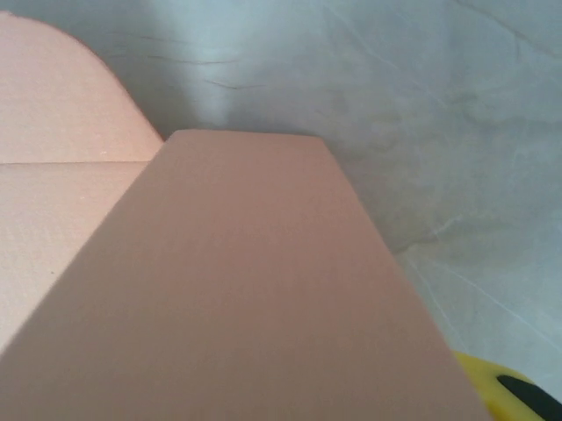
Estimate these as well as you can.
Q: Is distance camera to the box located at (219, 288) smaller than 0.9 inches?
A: no
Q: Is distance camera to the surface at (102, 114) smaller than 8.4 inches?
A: yes
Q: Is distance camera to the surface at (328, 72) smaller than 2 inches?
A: no
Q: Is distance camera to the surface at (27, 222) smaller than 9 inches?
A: yes
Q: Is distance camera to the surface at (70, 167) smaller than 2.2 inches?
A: no
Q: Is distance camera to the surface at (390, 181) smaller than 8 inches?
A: yes
